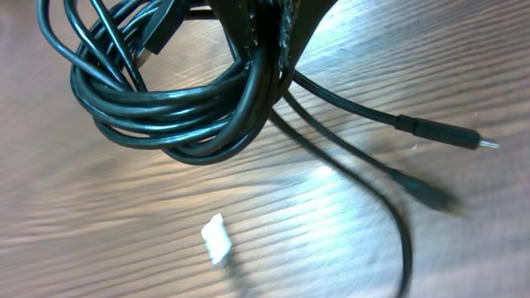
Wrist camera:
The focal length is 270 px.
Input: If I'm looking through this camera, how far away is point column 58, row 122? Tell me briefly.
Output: 30.6 centimeters from the camera.
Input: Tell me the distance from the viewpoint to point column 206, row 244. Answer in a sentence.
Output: I'd say 21.4 centimeters.
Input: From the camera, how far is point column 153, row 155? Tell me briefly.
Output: About 24.5 centimeters from the camera.
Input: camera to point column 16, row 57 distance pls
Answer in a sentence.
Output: Its depth is about 35.5 centimeters.
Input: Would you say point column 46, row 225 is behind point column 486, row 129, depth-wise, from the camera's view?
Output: yes
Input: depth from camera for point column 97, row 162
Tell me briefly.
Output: 27.4 centimeters.
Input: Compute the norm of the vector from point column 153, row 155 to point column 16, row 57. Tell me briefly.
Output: Just about 28.3 centimeters.
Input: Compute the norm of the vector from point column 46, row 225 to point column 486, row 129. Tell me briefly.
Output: Around 40.6 centimeters, point to point.
